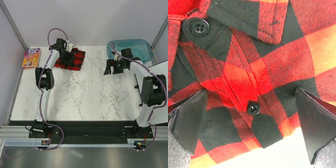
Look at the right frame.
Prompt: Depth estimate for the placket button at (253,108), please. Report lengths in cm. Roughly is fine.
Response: Approximately 15 cm.

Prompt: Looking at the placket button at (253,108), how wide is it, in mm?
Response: Approximately 12 mm.

